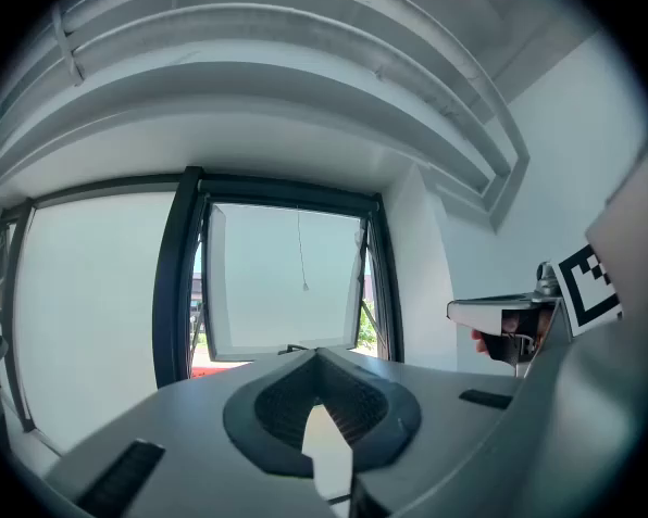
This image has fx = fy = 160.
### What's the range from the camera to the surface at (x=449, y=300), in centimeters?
Approximately 47.9 cm.

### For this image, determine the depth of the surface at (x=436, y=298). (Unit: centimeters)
The depth is 53.0 cm.

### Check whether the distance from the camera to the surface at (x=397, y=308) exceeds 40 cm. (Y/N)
Y

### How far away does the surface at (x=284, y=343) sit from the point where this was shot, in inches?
Looks like 32.1 in.

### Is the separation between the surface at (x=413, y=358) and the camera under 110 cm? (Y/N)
Y

